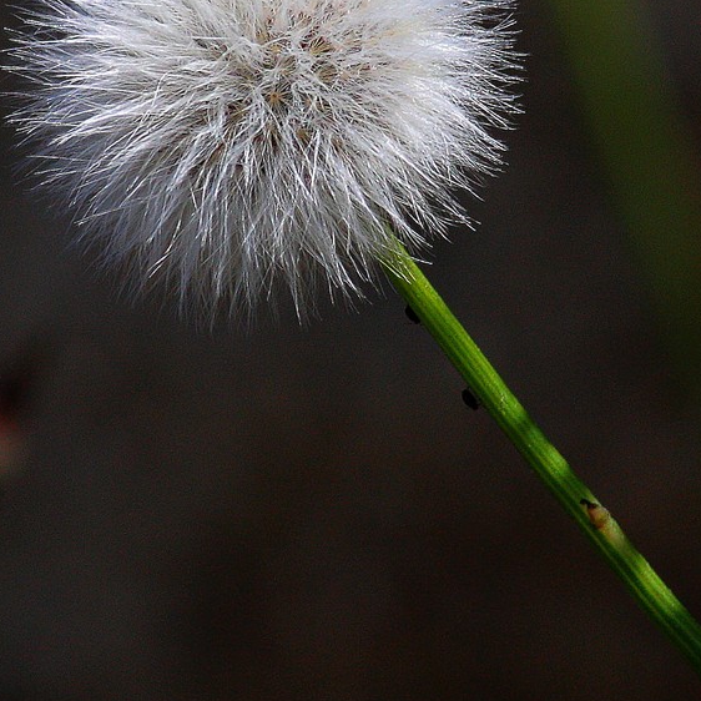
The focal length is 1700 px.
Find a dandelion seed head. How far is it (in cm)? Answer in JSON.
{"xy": [263, 72], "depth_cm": 10.3}
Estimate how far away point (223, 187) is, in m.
0.10
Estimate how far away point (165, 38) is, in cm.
10.5
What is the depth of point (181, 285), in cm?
10.3
